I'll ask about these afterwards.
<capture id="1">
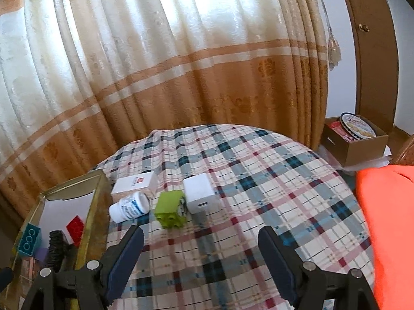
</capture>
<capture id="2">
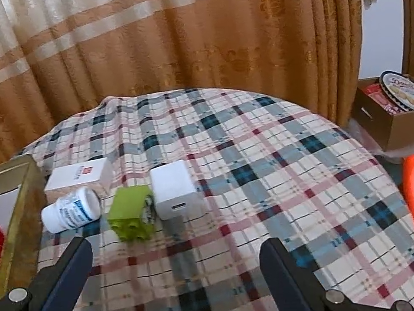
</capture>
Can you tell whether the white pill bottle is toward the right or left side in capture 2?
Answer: left
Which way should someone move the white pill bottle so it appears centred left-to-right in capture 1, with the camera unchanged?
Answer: right
